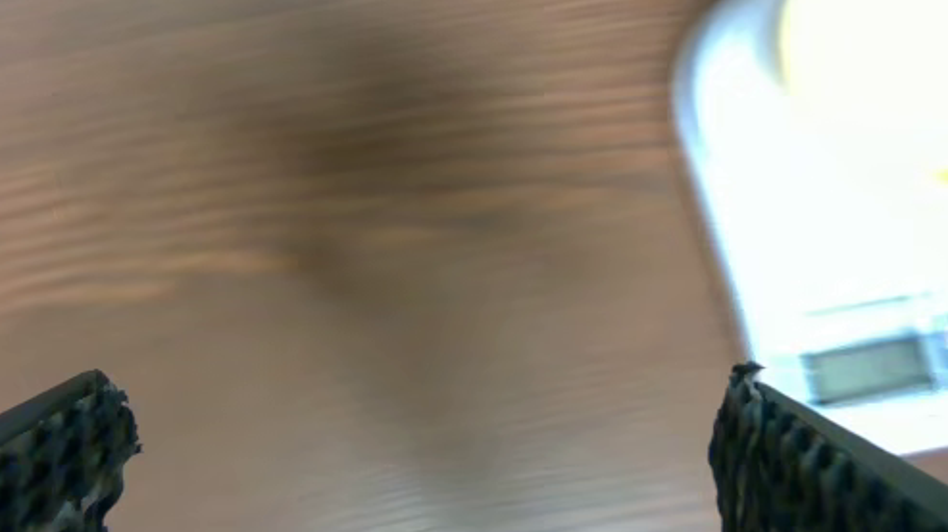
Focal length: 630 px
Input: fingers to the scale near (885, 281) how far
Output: 0.264 m
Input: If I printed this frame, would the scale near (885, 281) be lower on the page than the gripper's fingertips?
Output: no
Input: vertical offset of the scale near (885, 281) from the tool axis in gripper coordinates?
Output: down: 0.079 m
